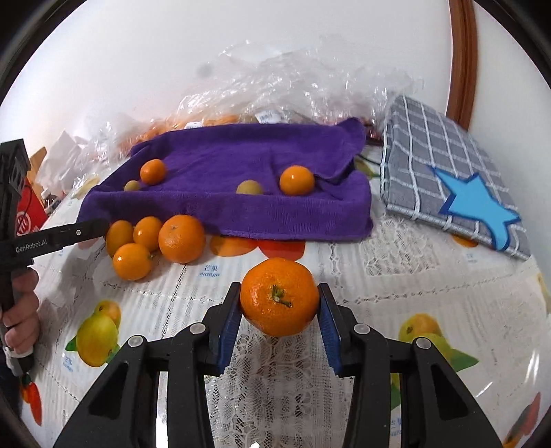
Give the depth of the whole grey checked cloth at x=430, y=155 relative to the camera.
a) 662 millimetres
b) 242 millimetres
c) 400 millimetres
b
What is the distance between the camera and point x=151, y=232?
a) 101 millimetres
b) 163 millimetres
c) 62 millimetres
b
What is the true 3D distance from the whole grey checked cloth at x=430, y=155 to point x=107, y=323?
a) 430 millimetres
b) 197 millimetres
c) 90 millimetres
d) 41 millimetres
a
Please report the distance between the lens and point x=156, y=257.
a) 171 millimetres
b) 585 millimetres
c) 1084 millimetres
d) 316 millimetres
a
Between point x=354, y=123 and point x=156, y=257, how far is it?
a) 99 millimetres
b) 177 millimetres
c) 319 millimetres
c
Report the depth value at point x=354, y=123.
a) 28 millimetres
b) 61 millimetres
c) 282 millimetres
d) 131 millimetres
c
